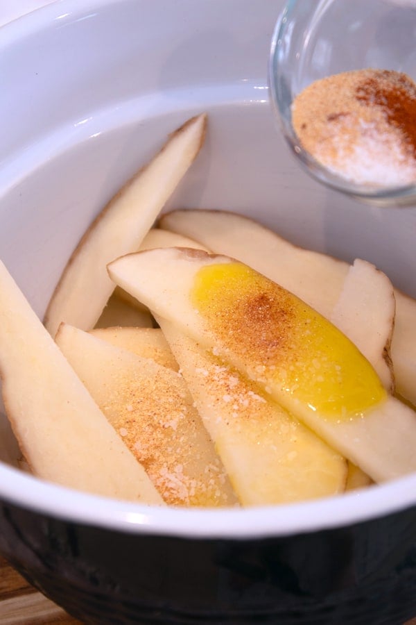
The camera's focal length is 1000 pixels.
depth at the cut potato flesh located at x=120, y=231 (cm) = 29.8
